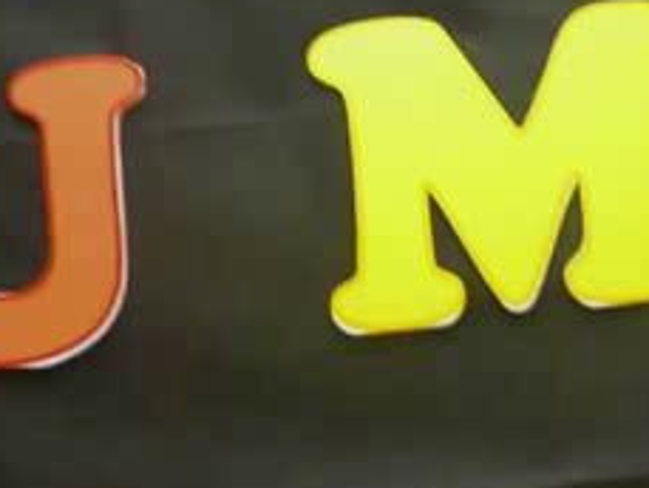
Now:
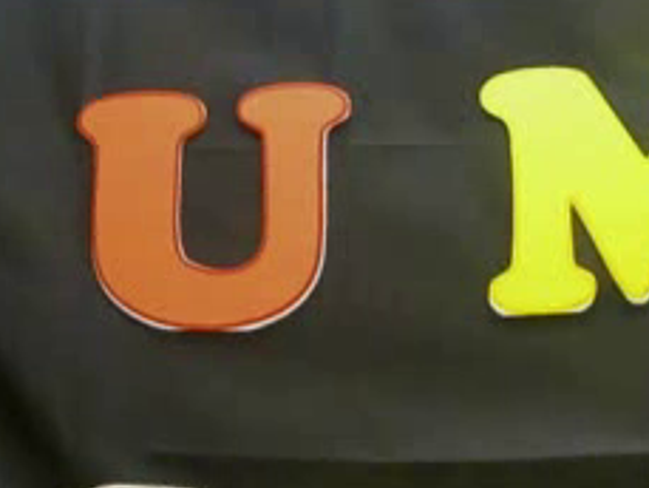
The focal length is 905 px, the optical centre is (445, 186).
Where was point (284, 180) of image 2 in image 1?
[73, 177]
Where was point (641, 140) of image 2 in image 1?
[512, 105]
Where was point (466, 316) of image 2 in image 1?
[307, 336]
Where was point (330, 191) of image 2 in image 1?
[128, 189]
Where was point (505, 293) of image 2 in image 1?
[353, 306]
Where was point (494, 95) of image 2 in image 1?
[325, 56]
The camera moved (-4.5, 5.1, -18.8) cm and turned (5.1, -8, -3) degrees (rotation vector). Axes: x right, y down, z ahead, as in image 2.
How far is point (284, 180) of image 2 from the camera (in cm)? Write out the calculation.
Same point in image 1: (73, 177)
Lens distortion: too large to triangulate
Depth by eye ≈ 92.7 cm
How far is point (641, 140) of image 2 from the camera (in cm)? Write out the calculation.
Same point in image 1: (512, 105)
Lens distortion: too large to triangulate
Depth by eye ≈ 91.0 cm
